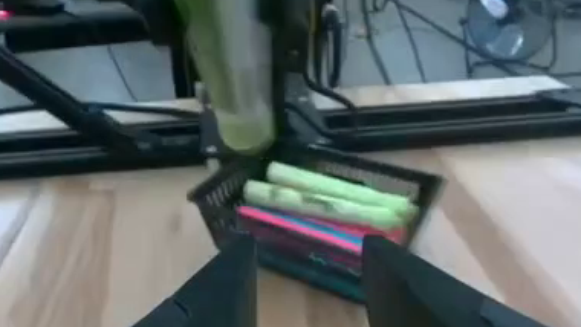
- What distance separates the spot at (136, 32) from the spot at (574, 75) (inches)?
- around 117.0 in
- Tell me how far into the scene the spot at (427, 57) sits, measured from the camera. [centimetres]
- around 317.1 cm
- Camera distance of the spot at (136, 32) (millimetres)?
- around 834 mm
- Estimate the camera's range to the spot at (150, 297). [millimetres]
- around 332 mm
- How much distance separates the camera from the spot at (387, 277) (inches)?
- around 3.5 in
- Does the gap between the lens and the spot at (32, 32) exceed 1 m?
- no
